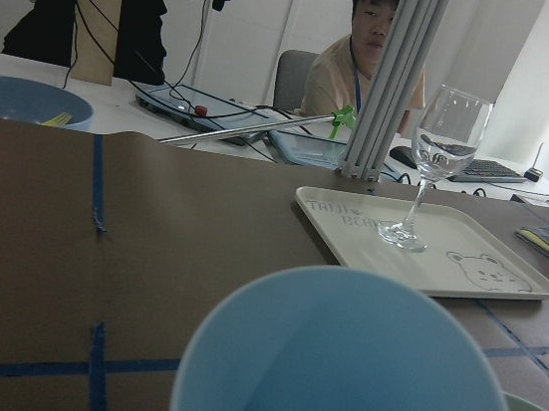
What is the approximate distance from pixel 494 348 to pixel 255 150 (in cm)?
70.6

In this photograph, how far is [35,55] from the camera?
1.319 m

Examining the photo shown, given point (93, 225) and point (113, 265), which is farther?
point (93, 225)

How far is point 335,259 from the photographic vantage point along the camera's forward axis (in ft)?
1.678

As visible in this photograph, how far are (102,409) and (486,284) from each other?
18.18 inches

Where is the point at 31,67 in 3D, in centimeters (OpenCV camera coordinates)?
(-57.0, -32.5, 111.5)

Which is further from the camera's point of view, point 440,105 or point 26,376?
point 440,105

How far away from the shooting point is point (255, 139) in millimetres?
1086

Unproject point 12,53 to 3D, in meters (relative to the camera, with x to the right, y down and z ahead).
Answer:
(-0.721, -0.420, 1.310)

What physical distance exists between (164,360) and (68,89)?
90.4 cm

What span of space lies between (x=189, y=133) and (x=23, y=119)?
0.363m

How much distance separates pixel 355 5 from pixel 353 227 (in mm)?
986

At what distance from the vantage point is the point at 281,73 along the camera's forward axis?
191.1 centimetres

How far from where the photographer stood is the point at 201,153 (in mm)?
667

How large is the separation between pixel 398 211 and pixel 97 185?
42.0 centimetres

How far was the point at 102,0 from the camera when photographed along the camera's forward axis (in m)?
1.077

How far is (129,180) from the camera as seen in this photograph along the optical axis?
0.534 meters

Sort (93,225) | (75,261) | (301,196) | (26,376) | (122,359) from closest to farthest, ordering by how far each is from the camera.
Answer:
1. (26,376)
2. (122,359)
3. (75,261)
4. (93,225)
5. (301,196)

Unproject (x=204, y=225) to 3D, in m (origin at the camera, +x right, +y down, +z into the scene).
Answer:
(-0.074, 0.021, 0.493)

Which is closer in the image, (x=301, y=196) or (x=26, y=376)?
(x=26, y=376)

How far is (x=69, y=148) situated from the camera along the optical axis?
563 mm

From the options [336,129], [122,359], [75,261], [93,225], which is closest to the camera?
[122,359]

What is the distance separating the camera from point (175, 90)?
1190 mm
